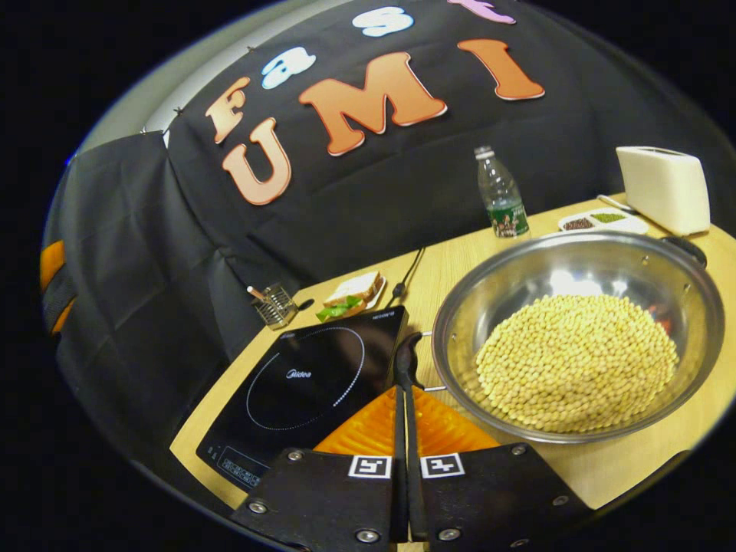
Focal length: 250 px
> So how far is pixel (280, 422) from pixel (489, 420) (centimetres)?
21.6 cm
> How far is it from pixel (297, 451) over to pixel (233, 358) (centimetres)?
102.6 cm
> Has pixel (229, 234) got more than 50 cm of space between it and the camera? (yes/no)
yes
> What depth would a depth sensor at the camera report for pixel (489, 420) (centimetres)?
10.2 cm
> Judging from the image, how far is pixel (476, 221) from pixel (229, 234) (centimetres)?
87.1 cm
